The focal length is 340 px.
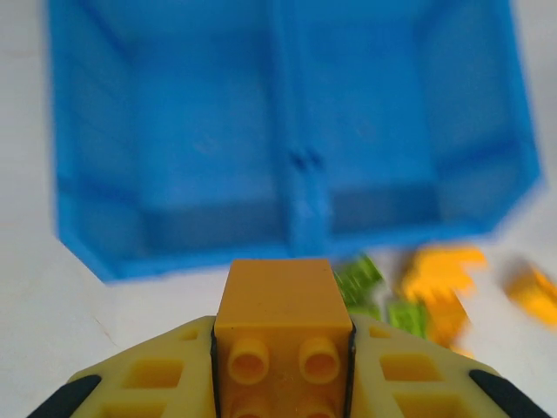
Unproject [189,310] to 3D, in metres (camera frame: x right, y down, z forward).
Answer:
(-0.081, 0.092, 0.307)

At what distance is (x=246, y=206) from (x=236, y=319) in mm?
242

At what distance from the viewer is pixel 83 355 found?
0.299 m

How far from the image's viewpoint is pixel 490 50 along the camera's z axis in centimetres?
24.6

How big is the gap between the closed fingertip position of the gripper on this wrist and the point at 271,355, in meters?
0.018

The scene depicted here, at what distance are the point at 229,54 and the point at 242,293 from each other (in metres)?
0.295

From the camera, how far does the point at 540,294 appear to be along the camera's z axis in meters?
0.293

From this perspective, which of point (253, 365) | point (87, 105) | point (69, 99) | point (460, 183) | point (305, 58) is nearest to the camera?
point (253, 365)

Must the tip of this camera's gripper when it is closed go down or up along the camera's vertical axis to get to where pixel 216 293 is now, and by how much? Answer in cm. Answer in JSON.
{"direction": "down", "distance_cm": 4.2}

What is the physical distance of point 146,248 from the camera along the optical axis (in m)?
0.304

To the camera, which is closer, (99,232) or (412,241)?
(99,232)

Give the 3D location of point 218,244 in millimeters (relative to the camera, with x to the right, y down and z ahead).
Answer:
(-55, 32, 312)

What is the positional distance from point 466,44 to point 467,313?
237mm

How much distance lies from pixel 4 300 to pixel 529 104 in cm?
44.3

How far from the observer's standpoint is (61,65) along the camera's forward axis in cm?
20.8

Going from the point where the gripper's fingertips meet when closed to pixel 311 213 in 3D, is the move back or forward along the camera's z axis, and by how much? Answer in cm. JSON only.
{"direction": "forward", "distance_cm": 12.0}

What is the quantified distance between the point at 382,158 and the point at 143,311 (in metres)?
0.262

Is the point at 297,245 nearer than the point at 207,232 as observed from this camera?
Yes

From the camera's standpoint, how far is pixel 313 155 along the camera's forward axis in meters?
0.212

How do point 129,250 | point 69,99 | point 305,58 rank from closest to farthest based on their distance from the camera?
point 69,99
point 129,250
point 305,58

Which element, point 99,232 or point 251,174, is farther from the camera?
point 251,174

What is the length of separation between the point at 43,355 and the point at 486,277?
41.1 centimetres

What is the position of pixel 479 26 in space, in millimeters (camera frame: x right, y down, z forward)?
(150, -136, 253)

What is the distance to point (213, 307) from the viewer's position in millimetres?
308

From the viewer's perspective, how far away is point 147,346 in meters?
0.074

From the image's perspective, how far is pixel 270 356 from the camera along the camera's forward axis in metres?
0.076

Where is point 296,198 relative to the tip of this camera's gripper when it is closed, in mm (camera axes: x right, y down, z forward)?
(9, -41, 122)
